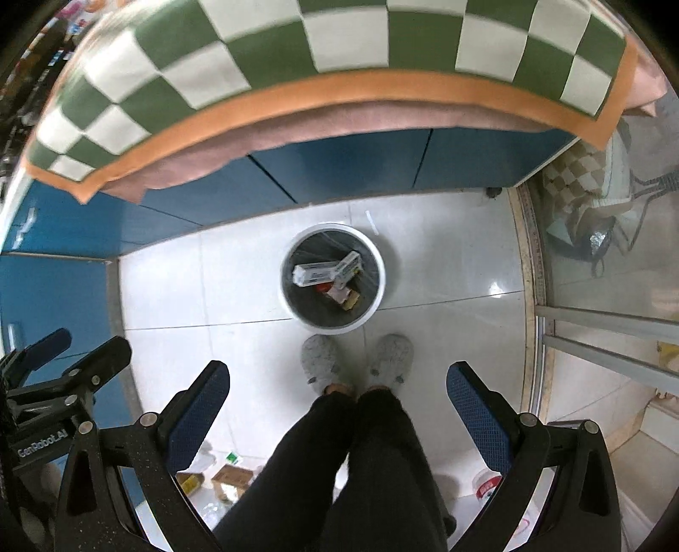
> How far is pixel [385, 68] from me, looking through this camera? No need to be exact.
About 8 in.
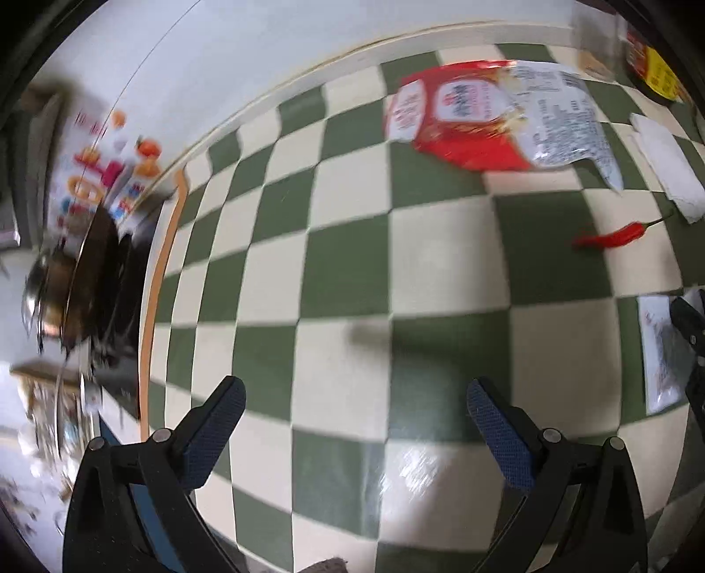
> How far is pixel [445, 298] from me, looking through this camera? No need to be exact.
About 7 in.
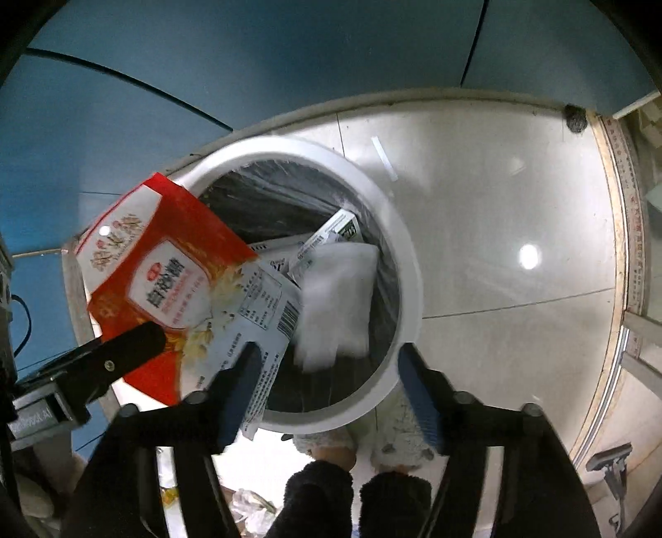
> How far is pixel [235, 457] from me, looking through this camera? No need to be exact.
About 23 in.
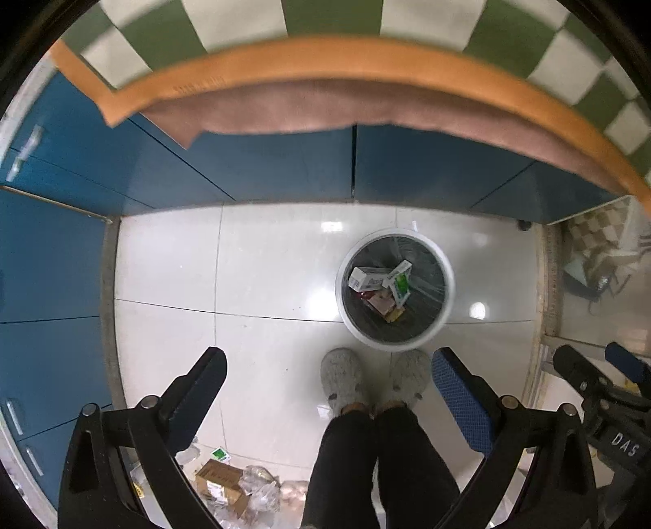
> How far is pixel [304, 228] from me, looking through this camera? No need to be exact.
About 24 in.
